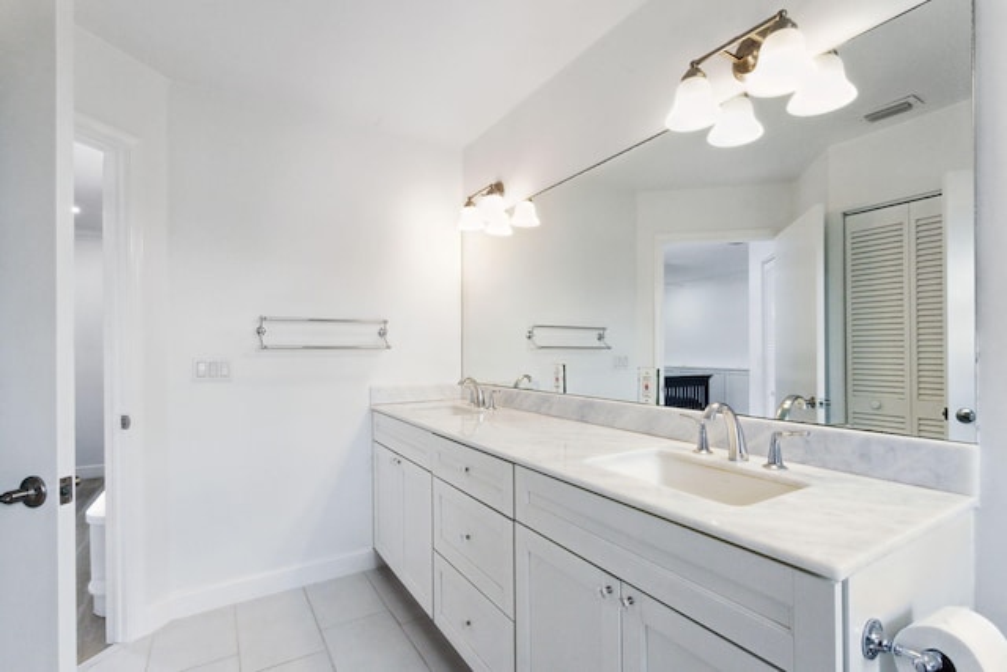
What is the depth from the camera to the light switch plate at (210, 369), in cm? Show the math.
Edges: (194, 369), (231, 369)
Real size across the line of sight ≈ 17.2 cm
Apparent size = 231 - 194 = 37 px
Focal length ≈ 470 px
Distance from the camera = focal length * real size / apparent size = 470 * 17.2 / 37 = 218.5 cm
